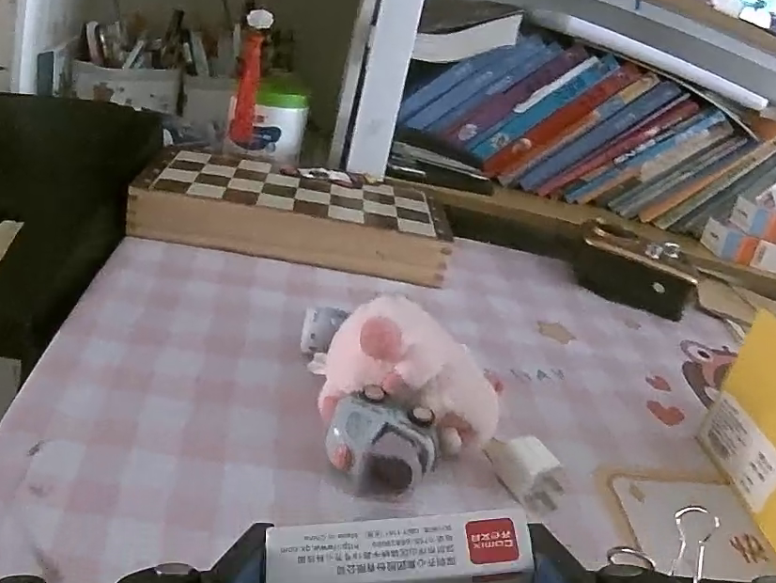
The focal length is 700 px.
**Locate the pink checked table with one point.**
(178, 423)

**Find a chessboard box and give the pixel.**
(290, 216)

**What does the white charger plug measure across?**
About 34 mm.

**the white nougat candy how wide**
White nougat candy not found.

